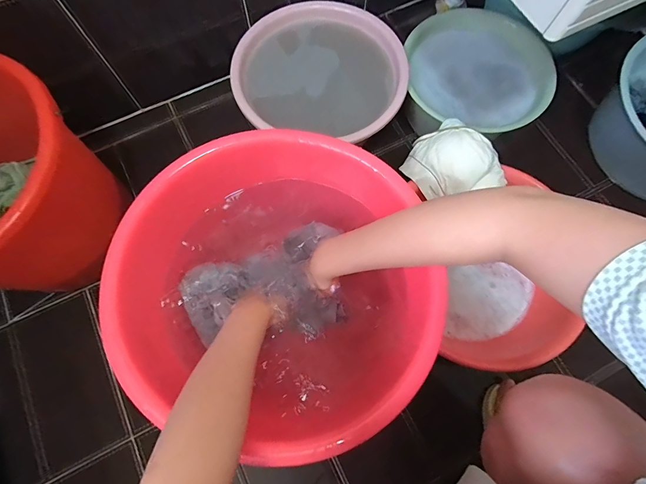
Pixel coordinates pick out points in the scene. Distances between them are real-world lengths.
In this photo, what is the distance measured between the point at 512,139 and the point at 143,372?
884 mm

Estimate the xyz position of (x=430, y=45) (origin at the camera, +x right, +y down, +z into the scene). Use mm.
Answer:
(233, -425, 712)

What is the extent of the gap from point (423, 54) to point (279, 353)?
2.237ft

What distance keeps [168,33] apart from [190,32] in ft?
0.143

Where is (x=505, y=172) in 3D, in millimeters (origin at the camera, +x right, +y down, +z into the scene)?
(337, -127, 608)

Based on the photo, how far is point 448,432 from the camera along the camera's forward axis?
739 millimetres

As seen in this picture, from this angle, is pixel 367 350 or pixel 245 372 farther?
pixel 367 350

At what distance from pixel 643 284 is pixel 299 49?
71.7cm

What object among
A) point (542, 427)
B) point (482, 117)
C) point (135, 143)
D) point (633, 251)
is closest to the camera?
point (633, 251)

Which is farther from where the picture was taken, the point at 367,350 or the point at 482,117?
the point at 482,117

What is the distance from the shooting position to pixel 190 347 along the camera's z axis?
42.7 cm

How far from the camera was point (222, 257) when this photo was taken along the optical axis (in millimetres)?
501

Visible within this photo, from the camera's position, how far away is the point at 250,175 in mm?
455

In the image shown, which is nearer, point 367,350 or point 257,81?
point 367,350

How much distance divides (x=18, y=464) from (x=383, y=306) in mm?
732

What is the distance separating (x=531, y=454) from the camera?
0.272m

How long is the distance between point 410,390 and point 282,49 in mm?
686

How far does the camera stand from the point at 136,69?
718mm

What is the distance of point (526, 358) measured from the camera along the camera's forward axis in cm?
47.8

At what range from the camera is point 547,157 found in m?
0.762

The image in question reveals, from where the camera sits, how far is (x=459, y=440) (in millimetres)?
728

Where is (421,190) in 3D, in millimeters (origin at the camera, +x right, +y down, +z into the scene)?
(181, -95, 604)

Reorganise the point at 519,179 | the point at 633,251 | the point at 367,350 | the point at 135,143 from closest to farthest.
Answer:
1. the point at 633,251
2. the point at 367,350
3. the point at 519,179
4. the point at 135,143
